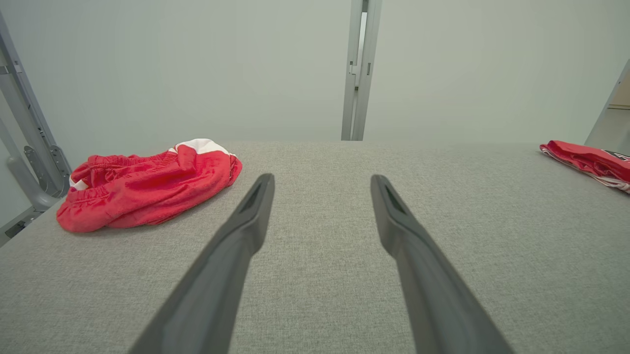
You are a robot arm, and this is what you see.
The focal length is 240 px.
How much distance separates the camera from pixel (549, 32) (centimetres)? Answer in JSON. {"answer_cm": 71.5}
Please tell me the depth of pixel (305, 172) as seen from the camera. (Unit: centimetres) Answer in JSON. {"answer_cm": 38.2}
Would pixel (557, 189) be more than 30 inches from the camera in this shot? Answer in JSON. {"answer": false}
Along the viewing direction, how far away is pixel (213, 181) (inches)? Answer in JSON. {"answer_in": 12.2}
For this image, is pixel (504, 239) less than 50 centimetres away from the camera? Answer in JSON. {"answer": true}
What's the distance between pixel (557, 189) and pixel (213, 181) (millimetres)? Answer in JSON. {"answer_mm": 516}
